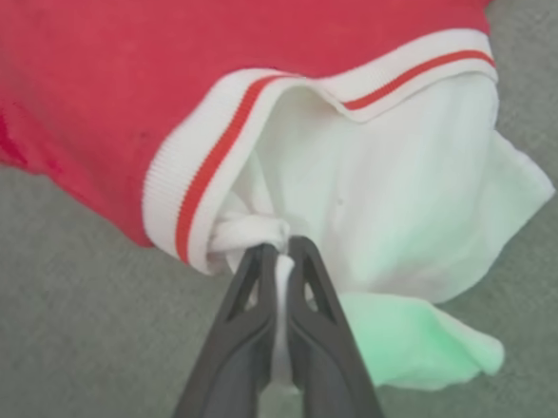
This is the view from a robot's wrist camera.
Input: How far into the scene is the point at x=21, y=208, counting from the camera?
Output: Close to 18.2 centimetres.
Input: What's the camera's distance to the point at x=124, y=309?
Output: The camera is 17.4 centimetres from the point at x=124, y=309.
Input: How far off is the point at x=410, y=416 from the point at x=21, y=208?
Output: Approximately 16.0 centimetres.
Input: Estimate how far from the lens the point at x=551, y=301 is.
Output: The camera is 16.0 centimetres from the point at x=551, y=301.
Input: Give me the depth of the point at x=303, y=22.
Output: It's roughly 15.9 centimetres from the lens.
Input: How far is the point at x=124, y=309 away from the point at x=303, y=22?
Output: Approximately 12.1 centimetres.
